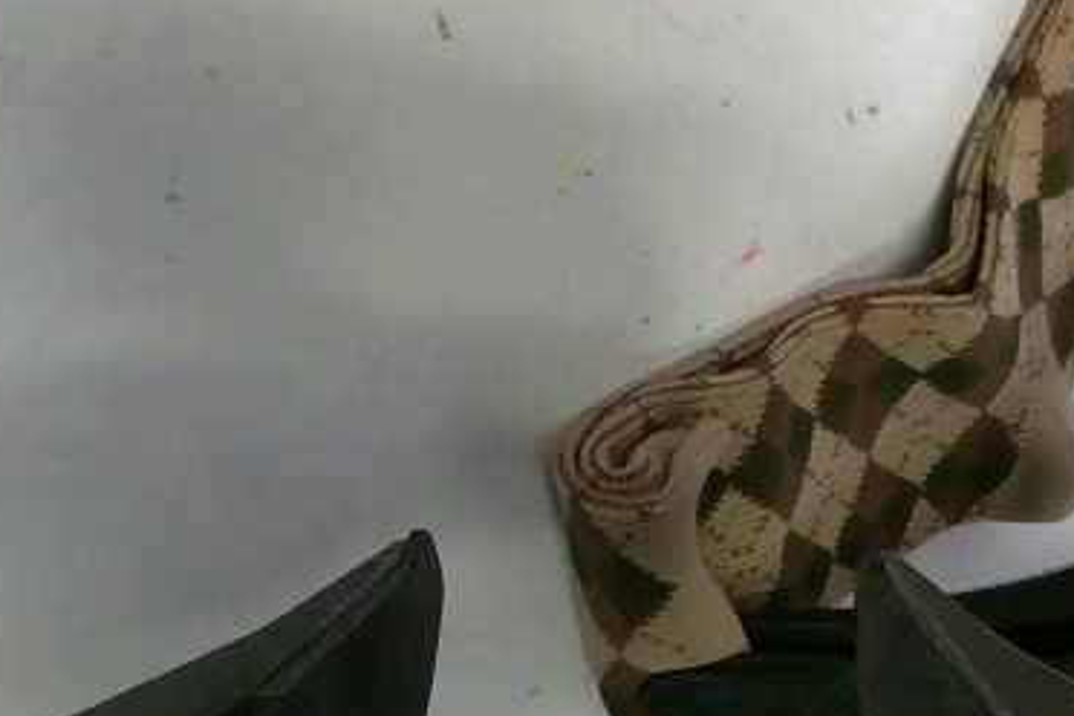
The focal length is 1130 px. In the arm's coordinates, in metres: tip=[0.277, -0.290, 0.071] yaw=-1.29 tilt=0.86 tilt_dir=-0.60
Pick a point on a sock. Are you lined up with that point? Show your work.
Sock: at (1014, 287)
Spot straight below the gripper: (418, 441)
Offset right in the picture: about 0.142 m
Offset up in the picture: about 0.009 m
Picture right, in the arm's axes = (cos(yaw), sin(yaw)) = (cos(-1.29), sin(-1.29)) = (0.277, -0.961)
Picture up, in the arm's axes = (-sin(yaw), cos(yaw)) = (0.961, 0.277)
Move = offset right * picture right + offset up * picture up = 0.142 * (0.277, -0.961) + 0.009 * (0.961, 0.277) = (0.048, -0.134) m
New position = tip + move = (0.277, -0.290) + (0.048, -0.134) = (0.325, -0.424) m
Distance to move = sqrt(0.048^2 + (-0.134)^2) = 0.142 m
Lined up (within 0.02 m)? 0.142 >= 0.02, so no
